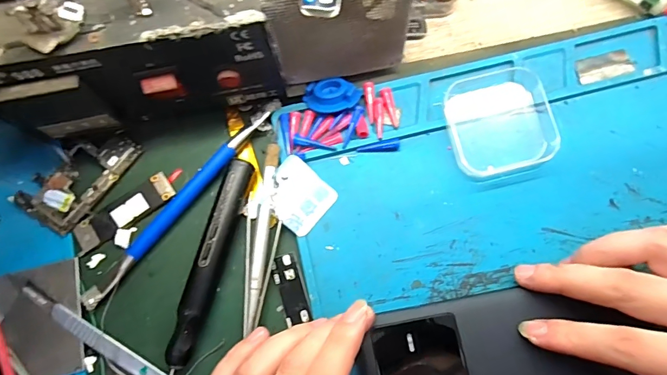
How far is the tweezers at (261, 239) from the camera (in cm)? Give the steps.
Edges: (266, 151), (259, 320)
True size across the line of sight ~ 10.3 cm
Size in pixels = sqrt((266 - 259)**2 + (320 - 151)**2) = 169 px
Focal length ~ 420 px
Depth = focal length * true size / size in pixels = 420 * 10.3 / 169 = 25.6 cm
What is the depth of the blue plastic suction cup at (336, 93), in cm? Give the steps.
Edges: (302, 99), (362, 92)
True size across the line of sight ~ 4.0 cm
Size in pixels = sqrt((362 - 302)**2 + (99 - 92)**2) = 60 px
Depth = focal length * true size / size in pixels = 420 * 4.0 / 60 = 28.0 cm
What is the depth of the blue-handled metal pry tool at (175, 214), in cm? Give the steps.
Edges: (264, 111), (84, 307)
True size across the line of sight ~ 16.7 cm
Size in pixels = sqrt((264 - 84)**2 + (307 - 111)**2) = 266 px
Depth = focal length * true size / size in pixels = 420 * 16.7 / 266 = 26.4 cm
